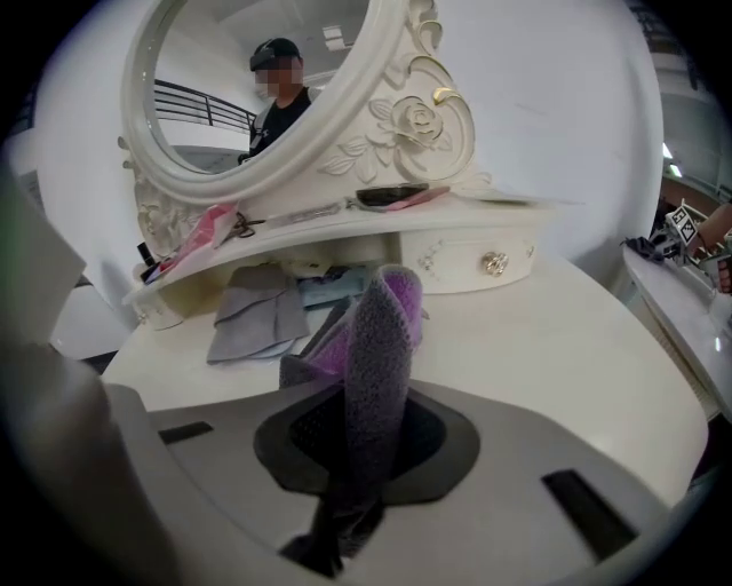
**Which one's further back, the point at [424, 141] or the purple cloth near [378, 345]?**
the point at [424, 141]

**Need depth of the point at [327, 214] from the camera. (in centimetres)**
approximately 16.6 cm

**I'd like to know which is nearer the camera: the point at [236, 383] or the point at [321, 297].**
the point at [236, 383]

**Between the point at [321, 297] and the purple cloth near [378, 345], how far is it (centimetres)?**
approximately 14.0 cm

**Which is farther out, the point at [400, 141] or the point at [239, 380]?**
the point at [400, 141]

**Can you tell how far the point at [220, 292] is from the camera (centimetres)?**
approximately 27.2 cm

